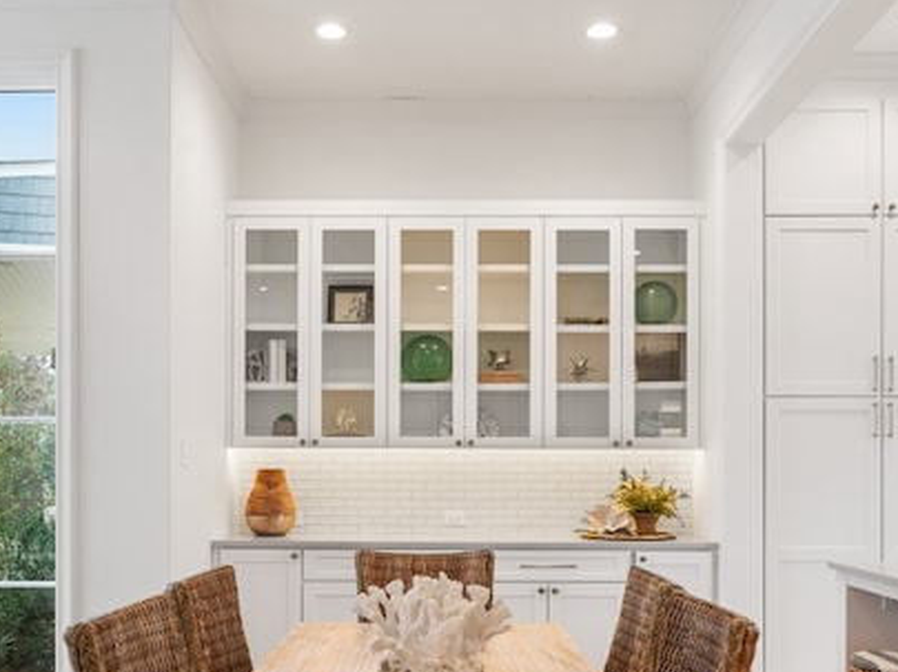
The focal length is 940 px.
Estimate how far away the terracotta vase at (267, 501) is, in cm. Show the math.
Endpoints: (270, 467), (270, 536)
Real span ≈ 34.7 cm
Span in pixels = 536 - 467 = 69 px
Distance = focal length · real span / span in pixels = 940 · 34.7 / 69 = 472.7 cm
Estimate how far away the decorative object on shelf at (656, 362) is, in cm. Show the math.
Endpoints: (635, 364), (684, 364)
Real span ≈ 24.7 cm
Span in pixels = 684 - 635 = 49 px
Distance = focal length · real span / span in pixels = 940 · 24.7 / 49 = 473.8 cm
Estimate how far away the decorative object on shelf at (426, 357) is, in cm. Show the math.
Endpoints: (400, 357), (452, 357)
Real span ≈ 26.5 cm
Span in pixels = 452 - 400 = 52 px
Distance = focal length · real span / span in pixels = 940 · 26.5 / 52 = 479.0 cm
